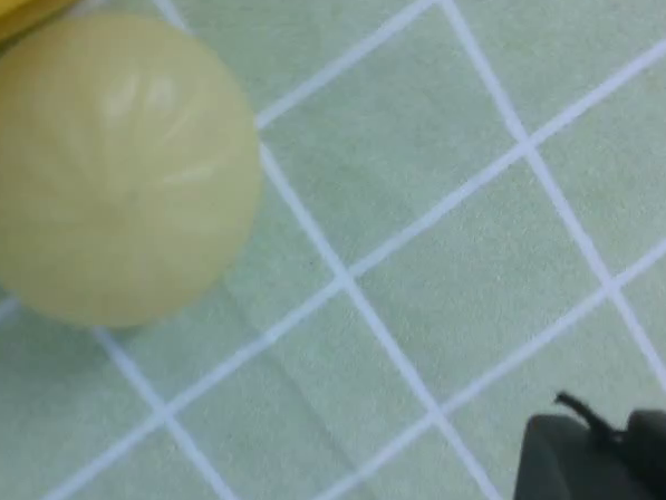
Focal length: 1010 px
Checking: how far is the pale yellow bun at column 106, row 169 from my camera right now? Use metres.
Close to 0.162 metres.
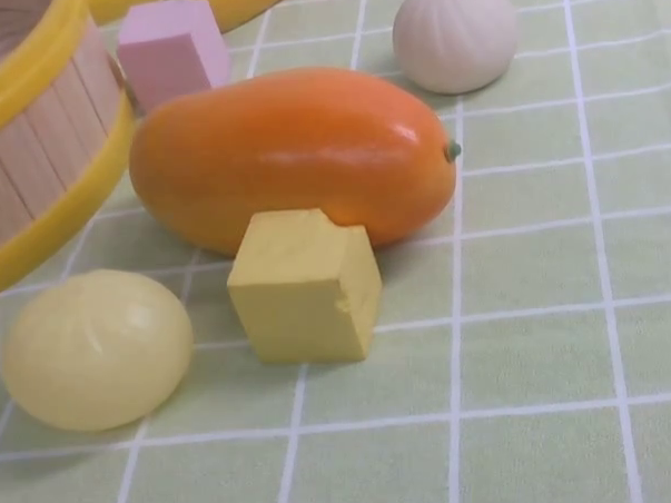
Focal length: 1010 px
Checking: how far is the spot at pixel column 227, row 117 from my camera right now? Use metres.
Close to 0.332 metres.
